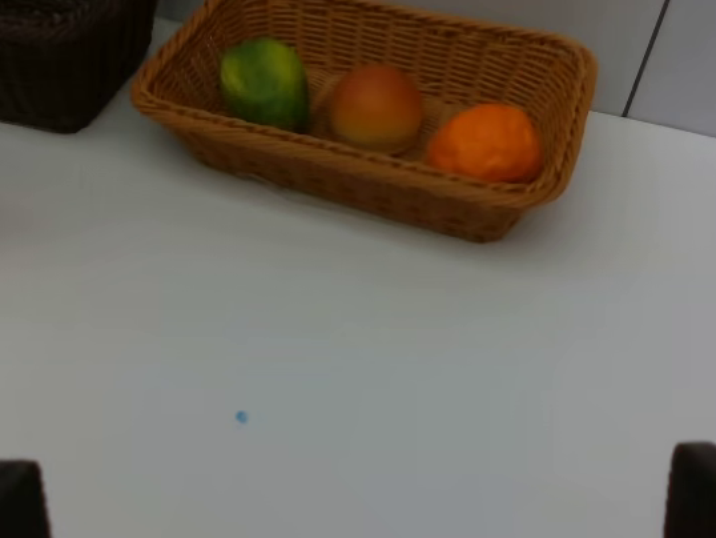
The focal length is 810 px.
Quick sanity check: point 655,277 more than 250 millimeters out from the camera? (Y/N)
Y

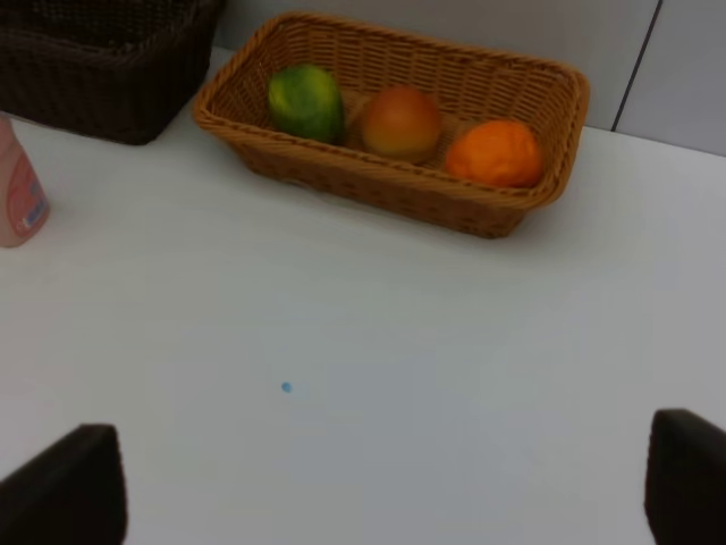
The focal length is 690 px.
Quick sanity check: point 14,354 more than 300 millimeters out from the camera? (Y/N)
Y

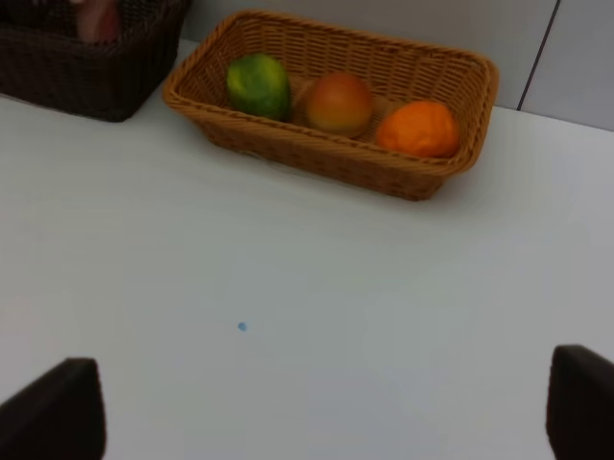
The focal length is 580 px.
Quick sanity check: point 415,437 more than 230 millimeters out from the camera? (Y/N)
Y

